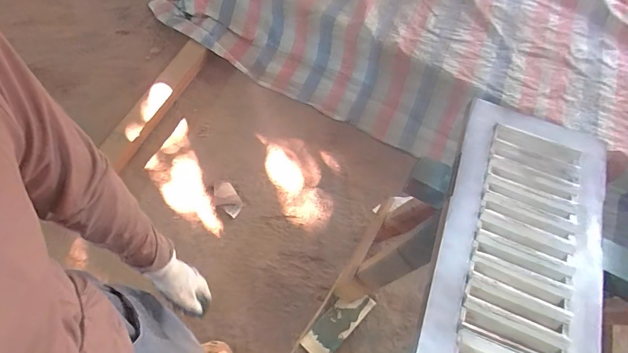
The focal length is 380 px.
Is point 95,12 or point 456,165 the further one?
point 95,12

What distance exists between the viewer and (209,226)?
54.59 inches

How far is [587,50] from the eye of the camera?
1.739 metres

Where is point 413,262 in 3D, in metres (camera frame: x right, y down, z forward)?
(0.248, 0.219, 0.975)

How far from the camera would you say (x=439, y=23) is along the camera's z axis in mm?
1711

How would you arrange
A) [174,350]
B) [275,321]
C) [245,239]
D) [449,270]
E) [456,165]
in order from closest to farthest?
[174,350] < [449,270] < [456,165] < [275,321] < [245,239]

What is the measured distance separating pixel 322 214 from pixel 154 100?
83.0 centimetres

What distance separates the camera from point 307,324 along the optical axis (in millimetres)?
1267

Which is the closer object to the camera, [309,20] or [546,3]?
[309,20]

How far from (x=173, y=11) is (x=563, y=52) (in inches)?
69.40

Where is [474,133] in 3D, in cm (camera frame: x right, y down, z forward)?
(32.5, -8.6, 79.9)

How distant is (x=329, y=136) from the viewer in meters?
1.645

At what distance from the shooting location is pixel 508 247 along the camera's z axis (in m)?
0.705

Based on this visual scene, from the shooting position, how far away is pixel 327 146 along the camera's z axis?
162.3 centimetres

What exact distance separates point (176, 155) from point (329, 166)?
626 mm

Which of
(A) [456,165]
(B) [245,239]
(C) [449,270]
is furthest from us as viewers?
(B) [245,239]

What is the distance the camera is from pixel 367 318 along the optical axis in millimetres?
1320

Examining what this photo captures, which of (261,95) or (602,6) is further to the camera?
(602,6)

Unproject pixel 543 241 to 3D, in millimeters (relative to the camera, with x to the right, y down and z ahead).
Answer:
(414, 118, 718)

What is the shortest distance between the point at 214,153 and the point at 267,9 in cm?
72.7

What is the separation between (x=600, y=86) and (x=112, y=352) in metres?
1.931

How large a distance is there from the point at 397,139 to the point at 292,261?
0.805 m

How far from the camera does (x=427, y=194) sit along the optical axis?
81.2cm
